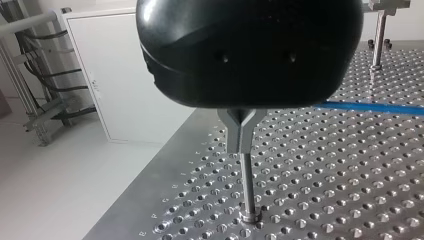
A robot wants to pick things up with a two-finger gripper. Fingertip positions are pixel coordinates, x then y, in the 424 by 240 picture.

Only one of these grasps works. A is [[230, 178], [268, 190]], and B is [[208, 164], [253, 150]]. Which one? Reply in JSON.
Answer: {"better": "A", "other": "misses"}

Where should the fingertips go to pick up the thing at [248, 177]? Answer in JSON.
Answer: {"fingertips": [[230, 183], [265, 187]]}

